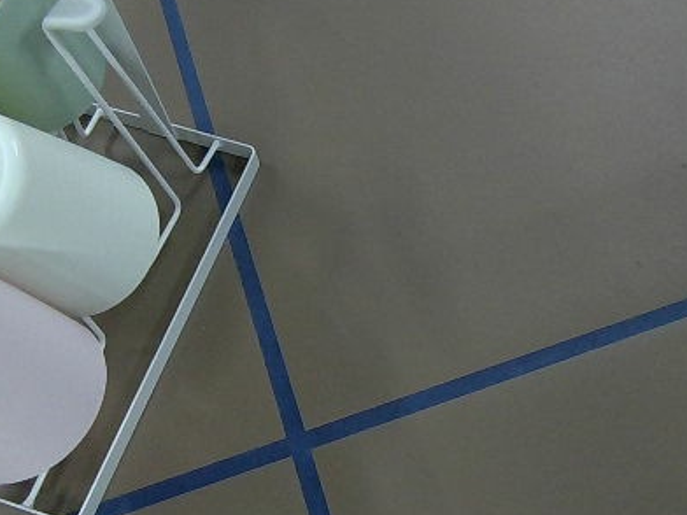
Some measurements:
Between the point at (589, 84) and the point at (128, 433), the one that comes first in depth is the point at (128, 433).
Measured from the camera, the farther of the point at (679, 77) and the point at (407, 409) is the point at (679, 77).
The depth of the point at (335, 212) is 19 inches.
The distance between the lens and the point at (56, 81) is 15 inches.
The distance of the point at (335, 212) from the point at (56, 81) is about 6 inches.
